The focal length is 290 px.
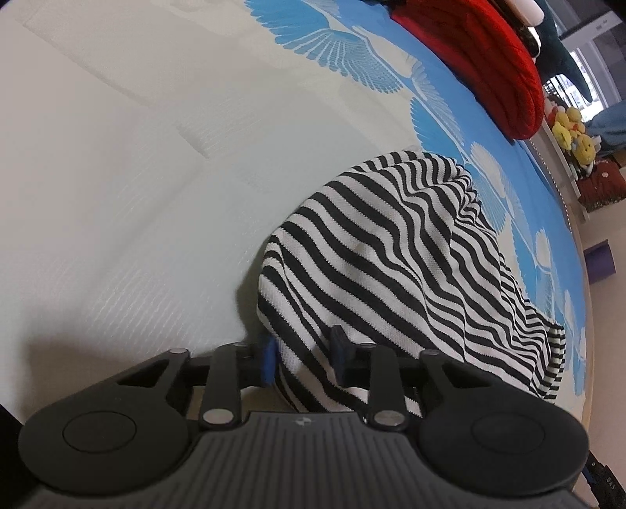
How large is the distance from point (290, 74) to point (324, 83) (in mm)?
42

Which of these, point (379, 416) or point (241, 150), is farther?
point (241, 150)

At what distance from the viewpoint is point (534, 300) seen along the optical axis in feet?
1.418

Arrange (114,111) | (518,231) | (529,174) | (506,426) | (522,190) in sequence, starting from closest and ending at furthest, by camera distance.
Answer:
(506,426) < (114,111) < (518,231) < (522,190) < (529,174)

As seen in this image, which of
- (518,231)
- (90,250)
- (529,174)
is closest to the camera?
(90,250)

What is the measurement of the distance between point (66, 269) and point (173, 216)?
0.072 metres

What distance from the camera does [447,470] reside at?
0.133 ft

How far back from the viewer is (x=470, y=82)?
0.621m

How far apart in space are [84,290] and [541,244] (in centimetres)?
83.4

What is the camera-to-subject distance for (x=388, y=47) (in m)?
0.402

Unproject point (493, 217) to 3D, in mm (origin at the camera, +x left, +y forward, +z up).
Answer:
(-307, 407, 76)

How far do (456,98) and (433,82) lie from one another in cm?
10.3

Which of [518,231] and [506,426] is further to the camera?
[518,231]

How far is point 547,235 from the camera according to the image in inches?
24.77

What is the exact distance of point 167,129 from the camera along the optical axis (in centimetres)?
16.8

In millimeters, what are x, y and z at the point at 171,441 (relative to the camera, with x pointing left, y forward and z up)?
(29, 48, -38)

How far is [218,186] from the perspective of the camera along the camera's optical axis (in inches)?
6.96

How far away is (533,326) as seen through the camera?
0.940 feet

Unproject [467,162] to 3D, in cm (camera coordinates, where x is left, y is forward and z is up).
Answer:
(-26.7, 41.3, 16.7)

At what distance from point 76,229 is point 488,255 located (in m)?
0.310

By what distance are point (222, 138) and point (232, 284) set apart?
0.105 meters

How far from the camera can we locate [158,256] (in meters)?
0.147

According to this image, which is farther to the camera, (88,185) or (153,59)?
(153,59)
